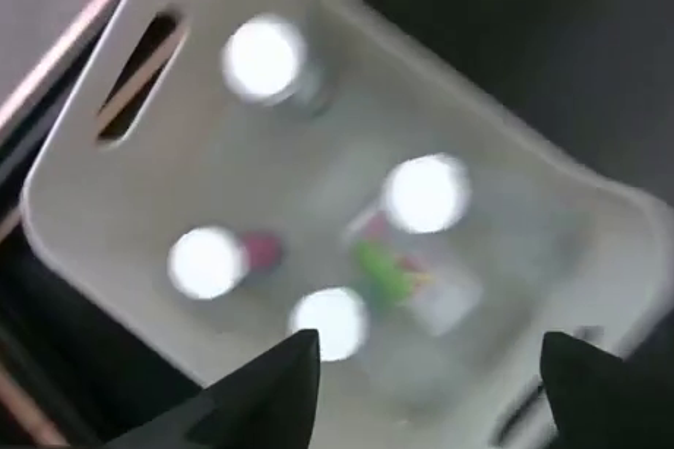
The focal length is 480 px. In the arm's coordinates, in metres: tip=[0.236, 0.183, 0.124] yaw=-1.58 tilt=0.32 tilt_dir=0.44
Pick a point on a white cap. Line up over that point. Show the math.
White cap: at (208, 262)
Going straight down, the gripper lands at: (448, 290)
Error right in the picture ≈ -0.092 m
Error up in the picture ≈ 0.017 m
Picture right, in the arm's axes = (cos(yaw), sin(yaw)) = (cos(-1.58), sin(-1.58)) = (-0.009, -1.000)
Picture up, in the arm's axes = (-sin(yaw), cos(yaw)) = (1.000, -0.009)
Move = error right * picture right + error up * picture up = -0.092 * (-0.009, -1.000) + 0.017 * (1.000, -0.009) = (0.018, 0.092) m
New position = tip + move = (0.236, 0.183) + (0.018, 0.092) = (0.254, 0.275) m
Length of the move = sqrt(0.018^2 + 0.092^2) = 0.094 m
Lined up already (within 0.02 m)? 0.094 >= 0.02, so no
